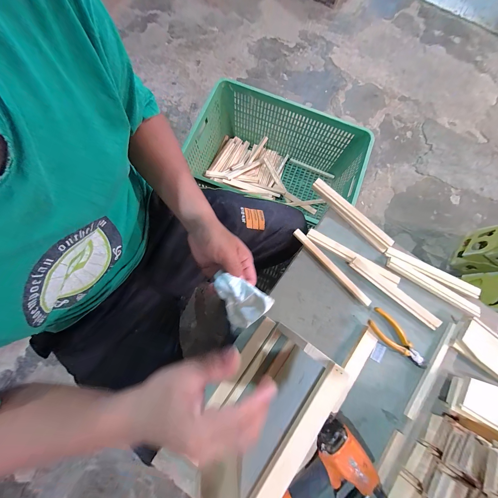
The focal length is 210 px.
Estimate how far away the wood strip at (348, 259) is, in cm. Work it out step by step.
Opposite edges: (307, 233), (398, 284)
True size across the view ≈ 23.9 cm
Size in pixels = √((398 - 307)² + (284 - 233)²) = 104 px
Depth = focal length × true size / size in pixels = 210 × 23.9 / 104 = 48.3 cm
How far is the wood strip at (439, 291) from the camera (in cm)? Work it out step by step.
Opposite edges: (387, 259), (479, 314)
True size across the view ≈ 24.1 cm
Size in pixels = √((479 - 387)² + (314 - 259)²) = 107 px
Depth = focal length × true size / size in pixels = 210 × 24.1 / 107 = 47.3 cm
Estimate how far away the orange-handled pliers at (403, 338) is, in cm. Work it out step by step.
Opposite edges: (374, 309), (424, 361)
True size across the view ≈ 15.3 cm
Size in pixels = √((424 - 374)² + (361 - 309)²) = 72 px
Depth = focal length × true size / size in pixels = 210 × 15.3 / 72 = 44.6 cm
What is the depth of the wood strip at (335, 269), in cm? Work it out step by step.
Opposite edges: (295, 231), (369, 306)
True size across the view ≈ 23.9 cm
Size in pixels = √((369 - 295)² + (306 - 231)²) = 105 px
Depth = focal length × true size / size in pixels = 210 × 23.9 / 105 = 47.8 cm
